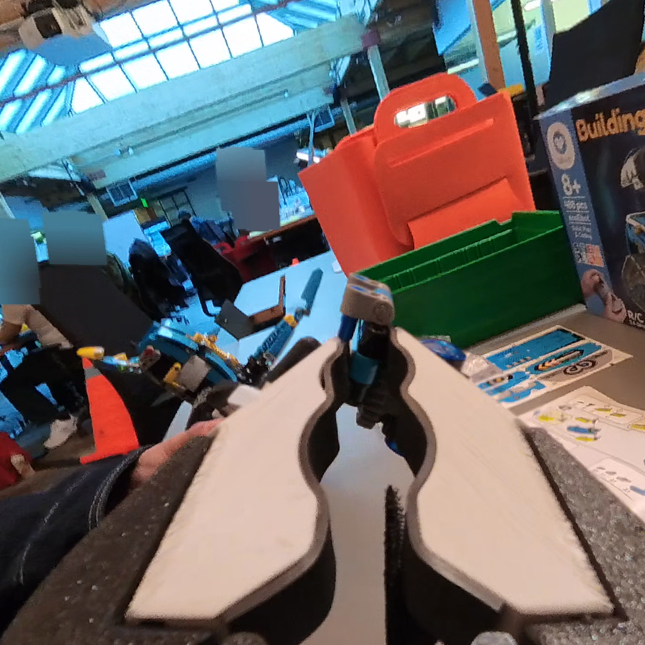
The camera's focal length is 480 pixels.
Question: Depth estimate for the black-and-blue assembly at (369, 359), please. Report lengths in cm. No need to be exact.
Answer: 14 centimeters.

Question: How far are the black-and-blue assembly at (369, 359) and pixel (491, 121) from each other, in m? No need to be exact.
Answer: 0.74 meters.

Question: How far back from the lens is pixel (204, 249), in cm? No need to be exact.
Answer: 330 centimeters.

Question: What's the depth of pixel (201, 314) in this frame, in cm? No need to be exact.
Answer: 438 centimeters.

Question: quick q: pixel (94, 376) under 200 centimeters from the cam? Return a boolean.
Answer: False

